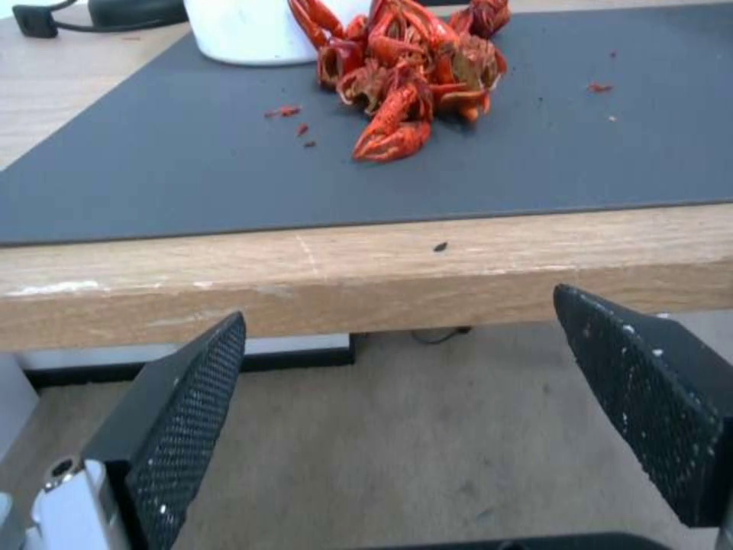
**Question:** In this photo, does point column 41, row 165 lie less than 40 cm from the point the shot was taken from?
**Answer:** Yep.

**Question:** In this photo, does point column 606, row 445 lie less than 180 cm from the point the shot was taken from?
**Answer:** Yep.

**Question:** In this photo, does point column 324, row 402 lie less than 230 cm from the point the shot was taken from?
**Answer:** Yep.

